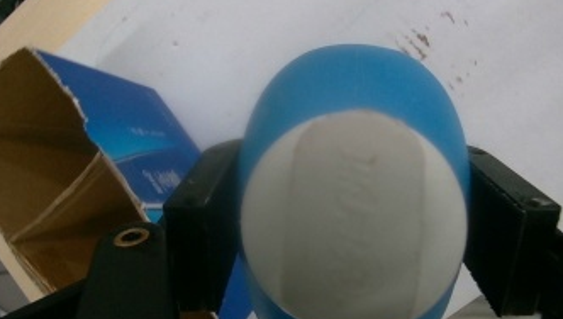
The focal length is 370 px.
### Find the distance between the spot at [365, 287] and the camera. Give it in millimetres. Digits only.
70

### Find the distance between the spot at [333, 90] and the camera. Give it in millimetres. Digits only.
77

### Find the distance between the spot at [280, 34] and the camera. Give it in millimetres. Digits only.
392

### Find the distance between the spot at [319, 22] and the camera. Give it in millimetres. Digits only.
383

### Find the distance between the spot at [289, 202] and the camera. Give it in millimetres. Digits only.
71

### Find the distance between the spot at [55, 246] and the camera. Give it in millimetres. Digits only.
298

